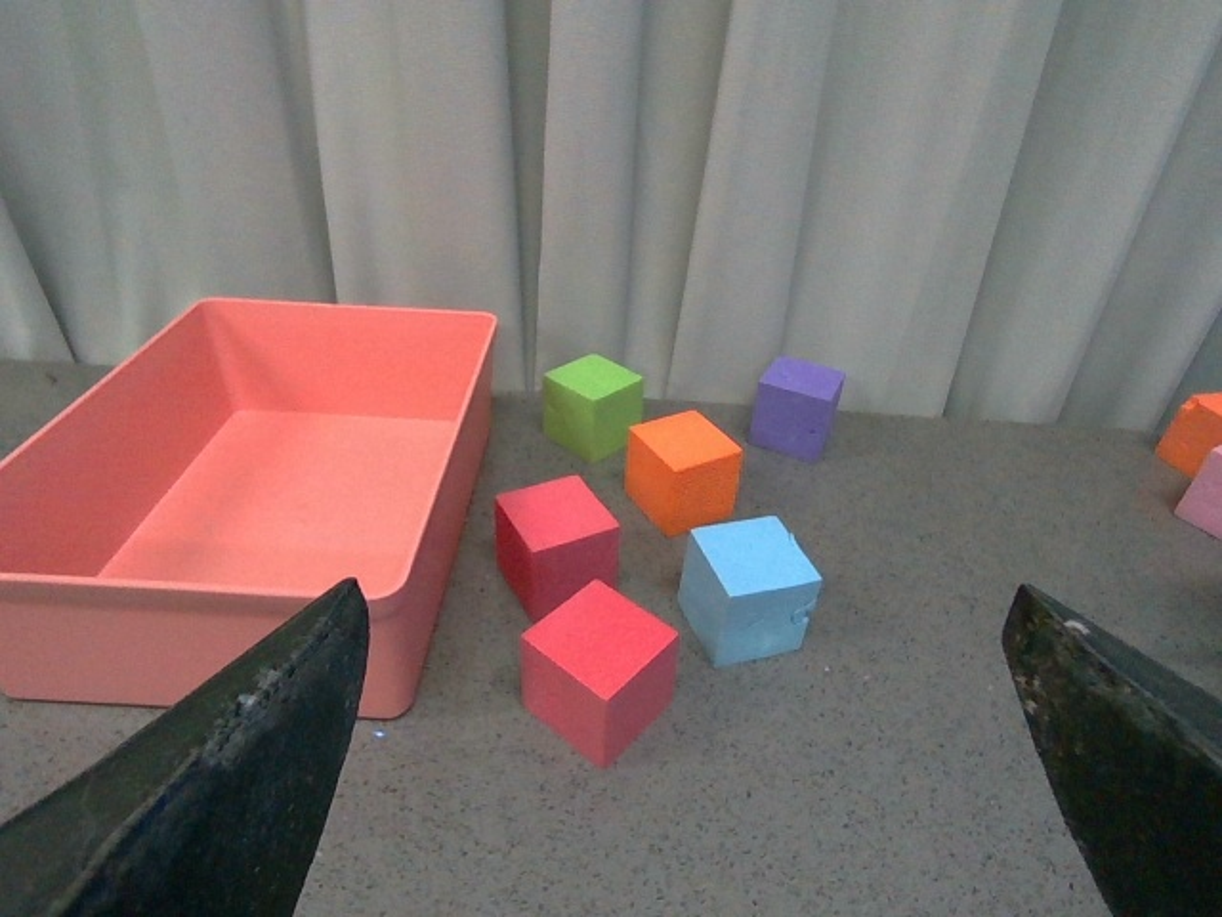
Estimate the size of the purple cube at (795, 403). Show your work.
Actual span ≈ 8.1 cm
Edge pixels: (782, 451), (807, 361)
Apparent span = √((807 − 782)² + (451 − 361)²) = 93 px
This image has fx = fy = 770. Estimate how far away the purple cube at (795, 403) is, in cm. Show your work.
Distance from the camera = focal length × actual span ÷ apparent span = 770 × 8.1 ÷ 93 = 67.1 cm
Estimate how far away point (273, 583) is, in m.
0.49
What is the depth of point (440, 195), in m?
0.63
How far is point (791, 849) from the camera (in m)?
0.36
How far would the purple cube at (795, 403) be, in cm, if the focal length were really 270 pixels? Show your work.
Distance from the camera = focal length × actual span ÷ apparent span = 270 × 8.1 ÷ 93 = 23.5 cm
